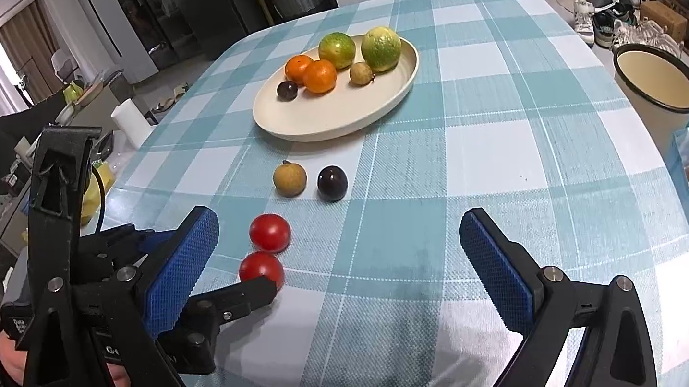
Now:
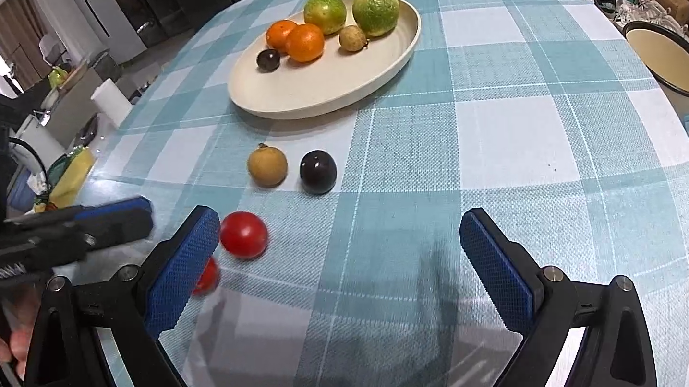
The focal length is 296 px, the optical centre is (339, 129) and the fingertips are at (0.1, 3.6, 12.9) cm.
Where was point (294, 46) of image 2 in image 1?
[310, 79]
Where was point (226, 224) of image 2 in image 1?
[255, 224]
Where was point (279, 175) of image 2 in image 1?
[299, 187]
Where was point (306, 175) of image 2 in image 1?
[322, 186]
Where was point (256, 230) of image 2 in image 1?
[281, 229]
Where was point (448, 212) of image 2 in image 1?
[435, 214]
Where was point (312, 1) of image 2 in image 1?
[326, 39]
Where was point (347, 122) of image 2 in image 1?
[356, 143]
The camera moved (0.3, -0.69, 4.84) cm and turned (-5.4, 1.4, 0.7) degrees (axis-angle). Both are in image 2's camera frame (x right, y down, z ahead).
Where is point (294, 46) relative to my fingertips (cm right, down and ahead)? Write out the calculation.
Same point in image 1: (310, 79)
Lens distortion: small
Corrected for the turn = (310, 79) rotated by (5.4, -1.4, -0.7) degrees = (301, 50)
Shift in x = 301 − 294 = 7 px, too small to triangulate
Estimated depth ≈ 29.3 cm
Right of the camera ≈ -4.6 cm
Down from the camera ≈ -8.5 cm
Offset = (right, down, depth) − fingertips = (-4.6, -8.5, 29.3) − (0.1, 3.6, 12.9) = (-4.7, -12.1, 16.4) cm
Would closing now pinch that exact spot? no
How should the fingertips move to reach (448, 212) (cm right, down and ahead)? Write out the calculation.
Same point in image 1: (435, 214)
Lens distortion: small
Corrected for the turn = (435, 214) rotated by (5.4, -1.4, -0.7) degrees = (426, 183)
Shift in y = 183 − 212 = -29 px
Pixels from centre = 183 − 129 = 54 px
Depth = (focal length × move down − pixels from centre × move ahead) / shift = (296 × (-0.69) − 54 × 4.84) / (-29) = (-204.24 − 261.36) / (-29) = -465.6 / (-29) = 16.1 cm
Right of the camera ≈ 6.4 cm
Down from the camera ≈ 4.8 cm
Offset = (right, down, depth) − fingertips = (6.4, 4.8, 16.1) − (0.1, 3.6, 12.9) = (6.3, 1.2, 3.2) cm
Would closing now pinch that exact spot? no
